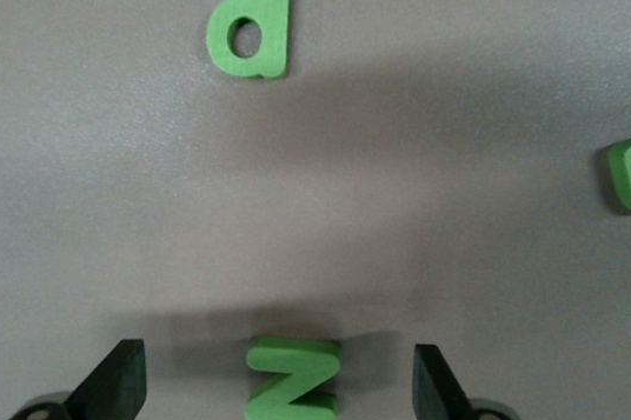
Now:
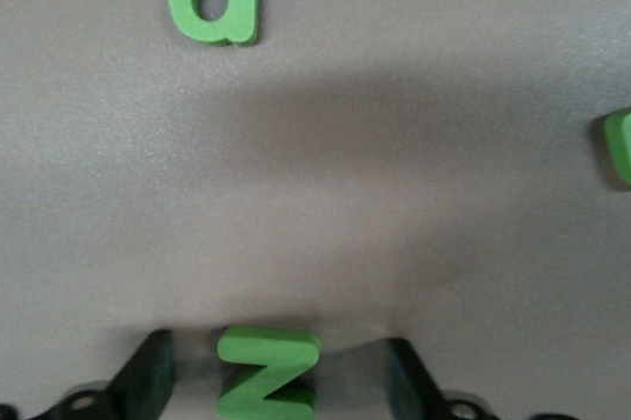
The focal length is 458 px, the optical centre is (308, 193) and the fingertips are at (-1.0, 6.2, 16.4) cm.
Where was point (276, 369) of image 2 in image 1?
[301, 377]
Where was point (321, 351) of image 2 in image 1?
[342, 359]
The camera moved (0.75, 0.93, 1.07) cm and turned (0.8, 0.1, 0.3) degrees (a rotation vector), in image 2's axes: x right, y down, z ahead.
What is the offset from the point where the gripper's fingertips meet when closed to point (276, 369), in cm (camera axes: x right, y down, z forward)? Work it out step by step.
In image 1: (301, 377)
Lens distortion: small
Corrected for the turn = (301, 377) rotated by (-0.8, -0.1, -0.3) degrees = (301, 385)
Disparity in x = 301 - 276 = 25 px
Pixels from centre = 301 - 308 = -7 px
Depth = (focal length * move right - pixels from centre * move ahead) / disparity = (458 * 0.75 - (-7) * 1.07) / 25 = (343.5 - (-7.49)) / 25 = 350.99 / 25 = 14.0 cm
Right of the camera = (x - centre x) * depth / focal length = (276 - 308) * 14.0 / 458 = -1.0 cm
Down from the camera = (y - centre y) * depth / focal length = (369 - 193) * 14.0 / 458 = 5.4 cm
From the fingertips = (right, down, depth) - fingertips = (-1.0, 5.4, 14.0) - (-1.0, 6.2, 16.4) = (0.0, -0.8, -2.4) cm
Would the fingertips close on that exact spot? yes
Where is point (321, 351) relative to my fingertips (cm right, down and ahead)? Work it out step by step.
In image 1: (342, 359)
Lens distortion: small
Corrected for the turn = (342, 359) rotated by (-0.8, -0.1, -0.3) degrees = (342, 366)
Disparity in x = 342 - 321 = 21 px
Pixels from centre = 342 - 308 = 34 px
Depth = (focal length * move right - pixels from centre * move ahead) / disparity = (458 * 0.75 - 34 * 1.07) / 21 = (343.5 - 36.38) / 21 = 307.12 / 21 = 14.6 cm
Right of the camera = (x - centre x) * depth / focal length = (321 - 308) * 14.6 / 458 = 0.4 cm
Down from the camera = (y - centre y) * depth / focal length = (351 - 193) * 14.6 / 458 = 5.0 cm
From the fingertips = (right, down, depth) - fingertips = (0.4, 5.0, 14.6) - (-1.0, 6.2, 16.4) = (1.4, -1.2, -1.8) cm
Would the fingertips close on that exact spot? maybe
